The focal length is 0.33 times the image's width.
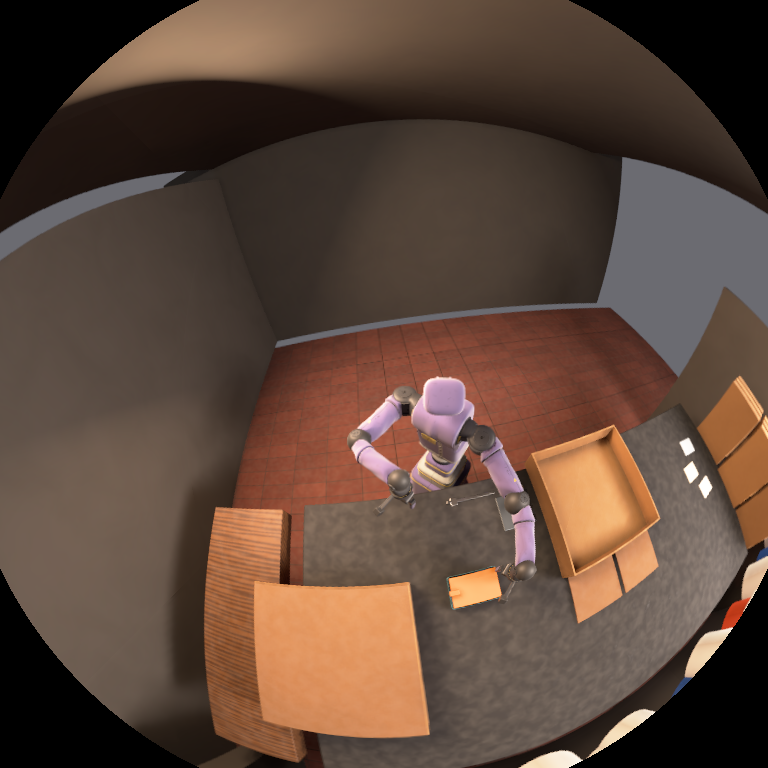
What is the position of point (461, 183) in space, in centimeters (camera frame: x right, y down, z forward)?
(83.6, -216.4, 209.3)

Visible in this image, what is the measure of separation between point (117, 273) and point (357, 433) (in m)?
1.664

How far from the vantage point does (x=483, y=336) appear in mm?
2843

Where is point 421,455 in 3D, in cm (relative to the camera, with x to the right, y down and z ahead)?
(28.8, 54.9, 190.8)

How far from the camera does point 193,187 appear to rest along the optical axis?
53.49 inches

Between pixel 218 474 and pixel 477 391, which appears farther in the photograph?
pixel 477 391

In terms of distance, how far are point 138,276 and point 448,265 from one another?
3.054m

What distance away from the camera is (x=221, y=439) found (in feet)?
5.932

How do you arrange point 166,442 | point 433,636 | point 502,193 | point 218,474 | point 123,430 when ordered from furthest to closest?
point 502,193 > point 218,474 > point 166,442 > point 123,430 > point 433,636

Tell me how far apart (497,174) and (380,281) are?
1941 mm

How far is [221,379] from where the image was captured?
194.6 centimetres

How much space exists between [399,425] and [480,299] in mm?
2161

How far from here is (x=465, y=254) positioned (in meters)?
2.715

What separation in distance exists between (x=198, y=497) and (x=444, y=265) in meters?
3.350

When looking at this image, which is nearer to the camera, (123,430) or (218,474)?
(123,430)

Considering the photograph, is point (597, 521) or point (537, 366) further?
point (537, 366)

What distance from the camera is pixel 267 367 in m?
2.934

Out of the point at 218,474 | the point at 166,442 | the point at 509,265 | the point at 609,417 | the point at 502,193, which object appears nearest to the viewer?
the point at 166,442

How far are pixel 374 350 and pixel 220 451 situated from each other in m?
1.913

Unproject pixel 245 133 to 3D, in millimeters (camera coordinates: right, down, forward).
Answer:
(-1029, -1861, 1044)

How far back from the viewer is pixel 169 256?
125.8 cm

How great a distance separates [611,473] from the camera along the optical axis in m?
0.823

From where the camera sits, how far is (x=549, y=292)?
3.109 meters
